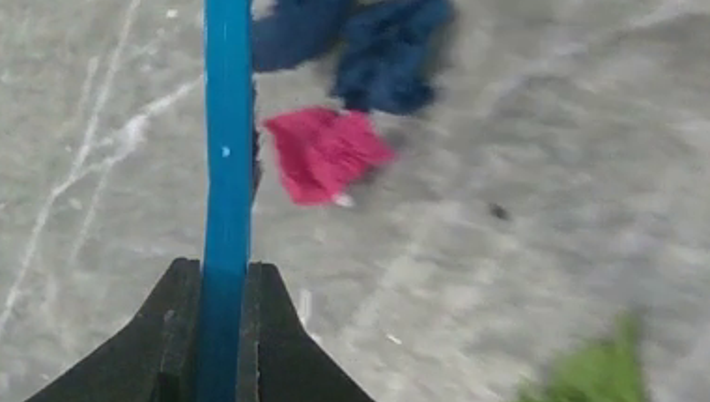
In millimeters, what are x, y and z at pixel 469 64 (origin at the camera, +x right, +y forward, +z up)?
(43, 320, 53)

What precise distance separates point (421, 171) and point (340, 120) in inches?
1.54

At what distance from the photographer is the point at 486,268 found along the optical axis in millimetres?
321

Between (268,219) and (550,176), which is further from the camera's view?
(268,219)

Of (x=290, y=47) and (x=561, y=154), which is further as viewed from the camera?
(x=290, y=47)

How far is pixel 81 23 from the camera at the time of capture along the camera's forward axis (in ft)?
1.345

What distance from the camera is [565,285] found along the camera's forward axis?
30.8 cm

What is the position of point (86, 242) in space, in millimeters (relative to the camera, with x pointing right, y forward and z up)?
(-142, 414, -22)

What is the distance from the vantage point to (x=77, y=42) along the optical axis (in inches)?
16.20

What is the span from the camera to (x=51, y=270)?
0.426 m

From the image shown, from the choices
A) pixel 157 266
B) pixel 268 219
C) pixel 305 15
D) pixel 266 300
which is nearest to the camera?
pixel 266 300

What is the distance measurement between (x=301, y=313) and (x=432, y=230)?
0.071 m

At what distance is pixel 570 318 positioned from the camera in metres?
0.308

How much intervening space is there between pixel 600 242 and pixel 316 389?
23.4 cm

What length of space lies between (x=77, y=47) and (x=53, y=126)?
4.5 cm

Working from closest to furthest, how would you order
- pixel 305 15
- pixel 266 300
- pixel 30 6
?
pixel 266 300 → pixel 305 15 → pixel 30 6

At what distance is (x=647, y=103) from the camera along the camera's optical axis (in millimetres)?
294

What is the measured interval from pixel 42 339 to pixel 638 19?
334 mm

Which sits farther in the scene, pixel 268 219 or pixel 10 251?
pixel 10 251

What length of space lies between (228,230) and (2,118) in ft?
1.177

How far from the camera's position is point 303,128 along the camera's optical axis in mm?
338

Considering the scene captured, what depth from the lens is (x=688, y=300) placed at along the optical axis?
291mm

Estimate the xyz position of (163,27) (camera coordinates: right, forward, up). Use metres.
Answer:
(-0.094, 0.385, 0.085)
